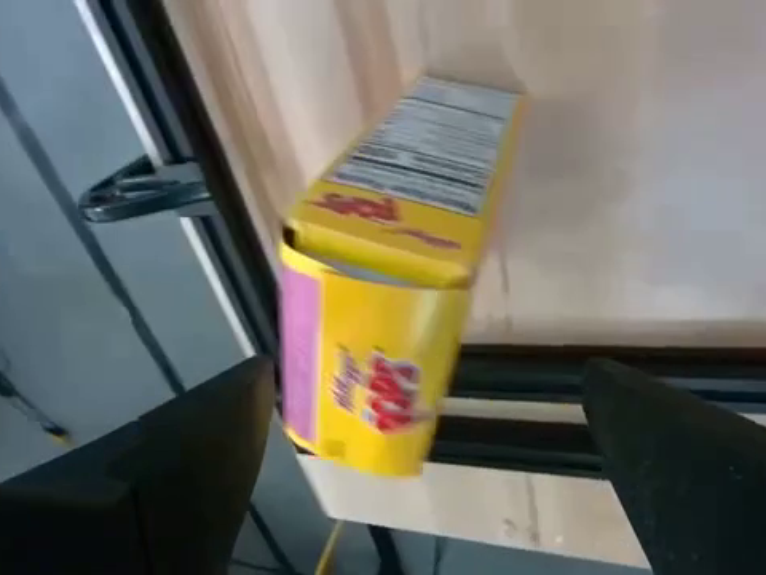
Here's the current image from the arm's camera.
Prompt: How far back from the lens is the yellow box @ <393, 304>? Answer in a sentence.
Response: I'd estimate 107 millimeters.

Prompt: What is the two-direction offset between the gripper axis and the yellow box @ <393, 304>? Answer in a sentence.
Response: 9 millimeters to the left and 17 millimeters up should do it.

